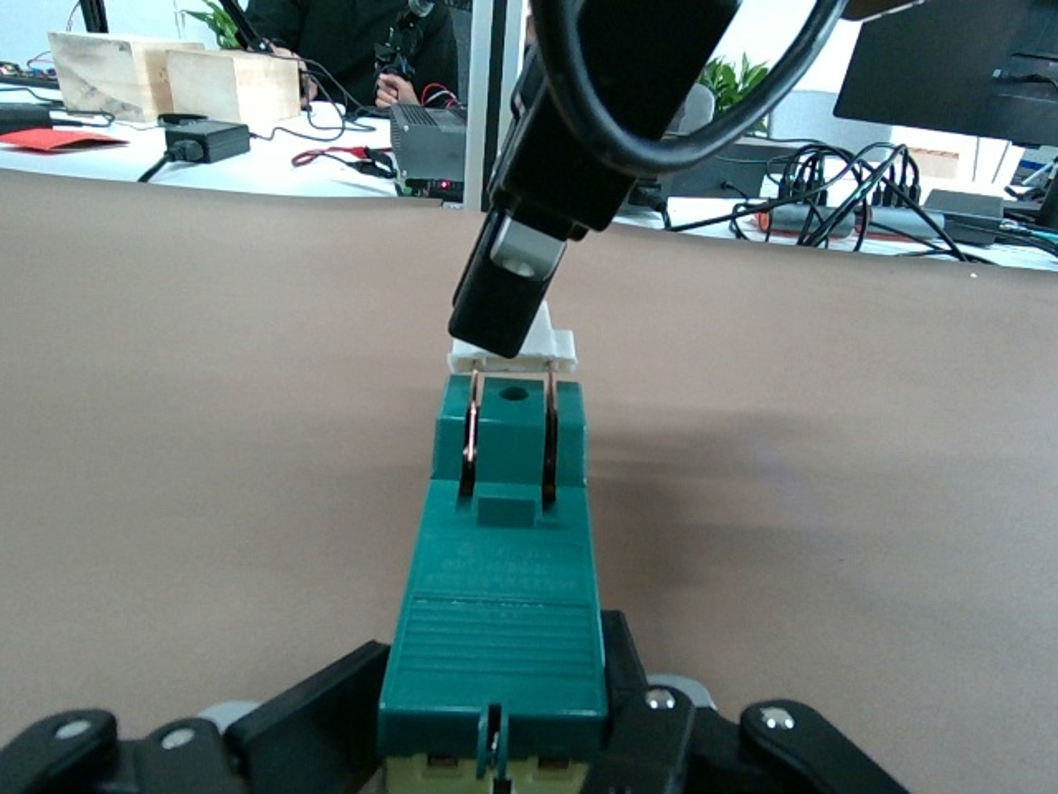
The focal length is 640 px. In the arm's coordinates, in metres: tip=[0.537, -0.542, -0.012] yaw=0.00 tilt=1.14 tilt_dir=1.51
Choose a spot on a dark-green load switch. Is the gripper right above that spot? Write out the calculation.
Dark-green load switch: pixel (496, 596)
Going straight down, the gripper lands at: (493, 646)
Error right in the image ~ -0.001 m
Error up in the image ~ -0.013 m, after correcting for the viewing angle (in raw pixels, the point is above the landing spot)
Image right, in the arm's axes = (cos(yaw), sin(yaw)) = (cos(0.00), sin(0.00)) = (1.000, 0.000)
Image up, in the arm's axes = (-sin(yaw), cos(yaw)) = (0.000, 1.000)
Move = error right * image right + error up * image up = -0.001 * (1.000, 0.000) + (-0.013) * (0.000, 1.000) = (-0.001, -0.013) m
New position = tip + move = (0.537, -0.542) + (-0.001, -0.013) = (0.536, -0.555) m
Distance to move = sqrt((-0.001)**2 + (-0.013)**2) = 0.013 m
Lined up (within 0.02 m)? 0.013 < 0.02, so yes
